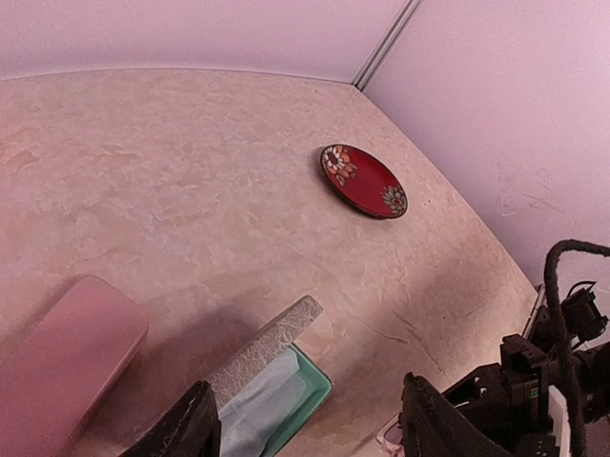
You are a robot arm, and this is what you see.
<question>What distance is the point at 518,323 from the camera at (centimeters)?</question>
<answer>About 50.3 centimeters</answer>
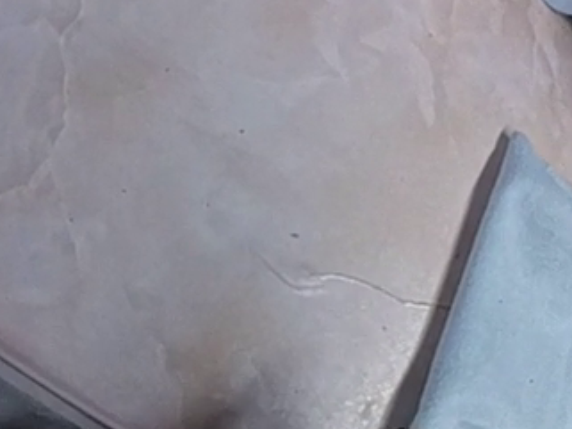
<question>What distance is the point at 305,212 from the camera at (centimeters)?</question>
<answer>About 13.1 centimeters</answer>
